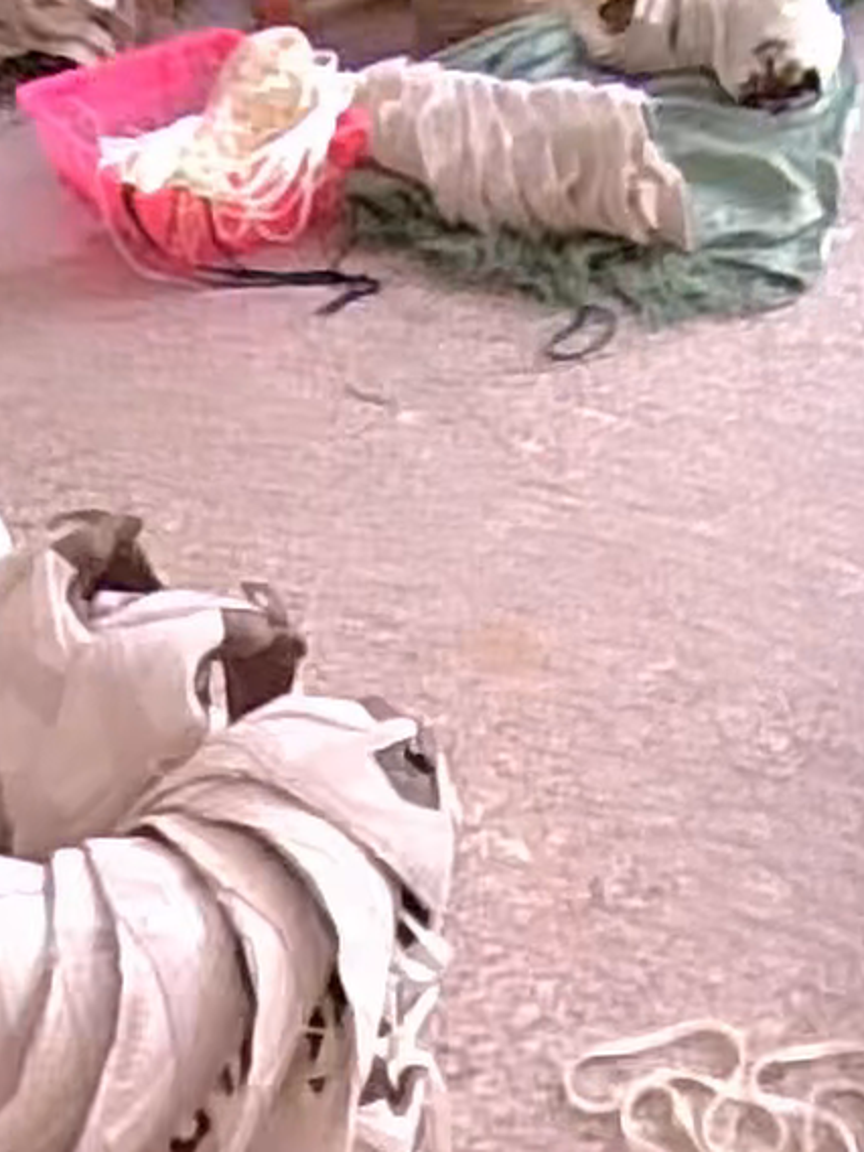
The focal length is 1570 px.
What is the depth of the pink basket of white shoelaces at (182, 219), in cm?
182.6
